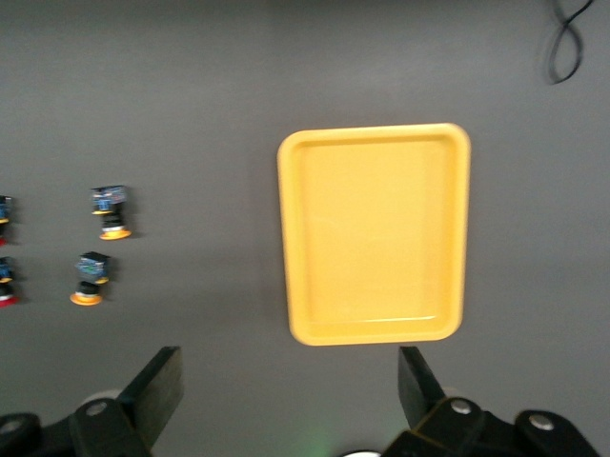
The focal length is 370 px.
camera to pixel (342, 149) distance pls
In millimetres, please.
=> 540 mm or so.
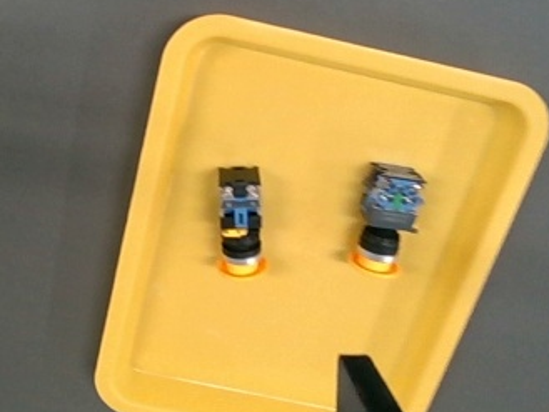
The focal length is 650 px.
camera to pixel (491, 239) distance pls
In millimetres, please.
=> 494 mm or so.
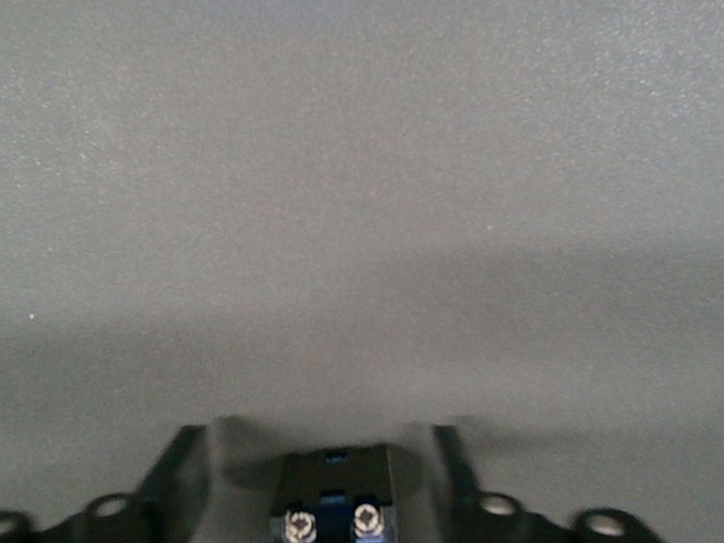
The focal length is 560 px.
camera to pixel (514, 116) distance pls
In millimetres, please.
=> 157 mm or so.
